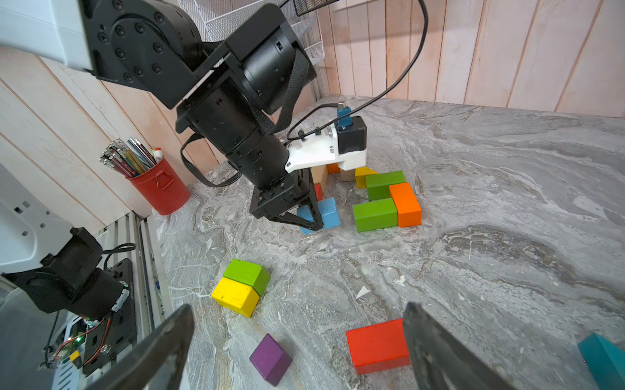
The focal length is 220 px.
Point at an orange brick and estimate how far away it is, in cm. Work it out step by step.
Pixel: (402, 194)
Edge pixels: (401, 183), (411, 226)
Size in the image = √((411 - 401)² + (226 - 183)²) = 44 px
Actual size ≈ 6.4 cm
Distance = focal length × actual size / size in the image = 220 × 6.4 / 44 = 32.0 cm
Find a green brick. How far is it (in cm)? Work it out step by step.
Pixel: (374, 214)
Edge pixels: (355, 218), (397, 211)
Size in the image = √((397 - 355)² + (218 - 211)²) = 43 px
Actual size ≈ 6.0 cm
Distance = focal length × actual size / size in the image = 220 × 6.0 / 43 = 30.7 cm
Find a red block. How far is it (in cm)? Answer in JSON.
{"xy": [378, 348], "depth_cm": 20.5}
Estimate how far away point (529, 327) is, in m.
0.206
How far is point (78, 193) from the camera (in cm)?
55.7
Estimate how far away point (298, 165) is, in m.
0.243
